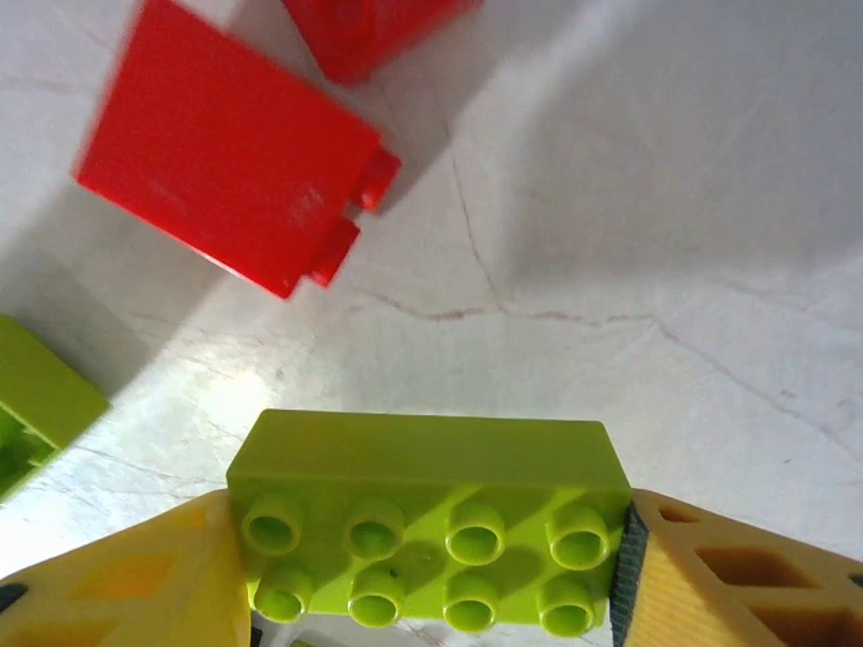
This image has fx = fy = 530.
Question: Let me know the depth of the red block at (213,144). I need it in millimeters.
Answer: 80

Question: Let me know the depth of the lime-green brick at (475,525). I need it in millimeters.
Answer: 80

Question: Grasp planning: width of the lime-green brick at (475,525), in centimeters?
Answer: 3.5

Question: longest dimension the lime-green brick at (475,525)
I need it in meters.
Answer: 0.058

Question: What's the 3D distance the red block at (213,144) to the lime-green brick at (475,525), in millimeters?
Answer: 70

